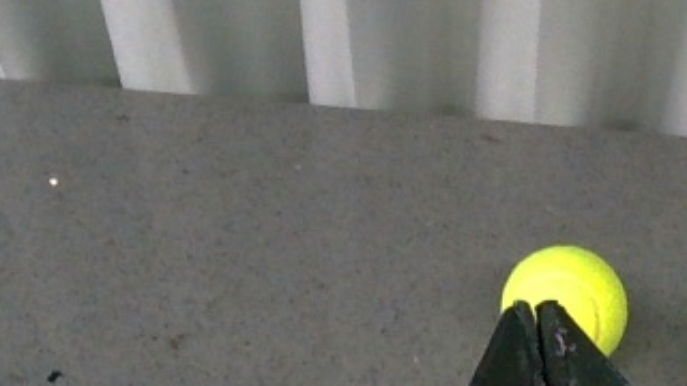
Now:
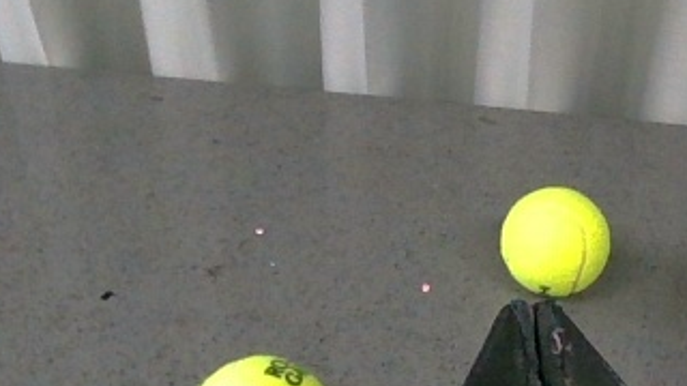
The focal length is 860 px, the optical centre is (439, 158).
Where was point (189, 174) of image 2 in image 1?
[155, 214]
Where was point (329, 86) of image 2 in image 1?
[314, 99]
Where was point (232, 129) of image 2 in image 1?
[206, 155]
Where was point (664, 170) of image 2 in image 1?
out of view
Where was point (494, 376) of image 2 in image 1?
on the gripper
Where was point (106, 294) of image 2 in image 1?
[53, 375]
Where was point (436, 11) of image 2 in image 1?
[432, 16]
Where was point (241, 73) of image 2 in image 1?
[217, 84]
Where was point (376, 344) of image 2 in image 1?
out of view
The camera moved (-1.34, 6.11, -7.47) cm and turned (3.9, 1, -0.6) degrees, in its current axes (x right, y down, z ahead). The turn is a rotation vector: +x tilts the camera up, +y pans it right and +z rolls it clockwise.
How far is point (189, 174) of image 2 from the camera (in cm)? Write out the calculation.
Same point in image 1: (155, 214)
Lens distortion: small
Corrected for the turn = (155, 214) rotated by (-3.9, -1, 0.6) degrees = (135, 271)
Shift in y = 271 - 174 = 97 px
Pixels from centre = 271 - 158 = 113 px
Depth = (focal length · move down - pixels from centre · move ahead) / shift = (860 · 6.11 - 113 · (-7.47)) / 97 = (5254.6 - (-844.11)) / 97 = 6098.71 / 97 = 62.9 cm
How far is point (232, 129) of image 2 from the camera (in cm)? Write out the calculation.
Same point in image 1: (206, 155)
Lens distortion: small
Corrected for the turn = (206, 155) rotated by (-3.9, -1, 0.6) degrees = (189, 211)
Shift in y = 211 - 129 = 82 px
Pixels from centre = 211 - 158 = 53 px
Depth = (focal length · move down - pixels from centre · move ahead) / shift = (860 · 6.11 - 53 · (-7.47)) / 82 = (5254.6 - (-395.91)) / 82 = 5650.51 / 82 = 68.9 cm
